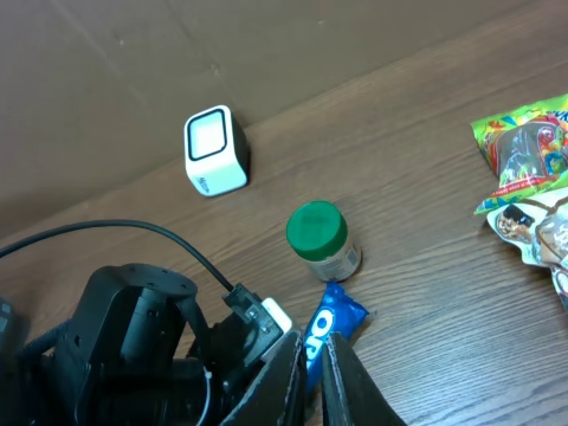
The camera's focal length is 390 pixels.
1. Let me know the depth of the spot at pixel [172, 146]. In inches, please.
I'd say 30.0 in.
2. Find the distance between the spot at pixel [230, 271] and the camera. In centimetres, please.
I'd estimate 54.9 cm.
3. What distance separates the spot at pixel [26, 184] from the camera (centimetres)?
Roughly 80.6 cm.
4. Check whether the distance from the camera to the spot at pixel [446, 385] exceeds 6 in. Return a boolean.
True
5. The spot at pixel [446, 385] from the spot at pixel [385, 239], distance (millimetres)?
Looks like 177 mm.
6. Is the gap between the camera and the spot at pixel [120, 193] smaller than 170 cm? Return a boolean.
True
